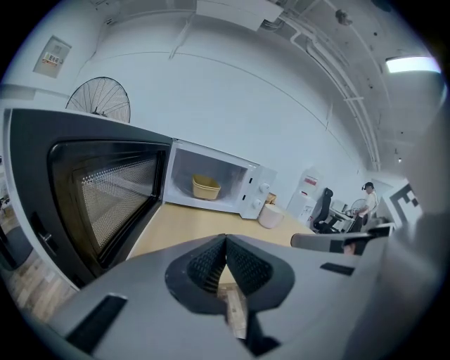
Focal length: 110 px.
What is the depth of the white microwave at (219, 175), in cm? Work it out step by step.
True size ≈ 24.4 cm
Edge pixels: (212, 210), (225, 153)
Apparent size = √((225 - 212)² + (210 - 153)²) = 58 px
Distance = focal length · true size / apparent size = 110 · 24.4 / 58 = 46.3 cm
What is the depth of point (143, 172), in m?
0.22
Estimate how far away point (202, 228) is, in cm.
34.7
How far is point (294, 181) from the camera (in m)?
1.50
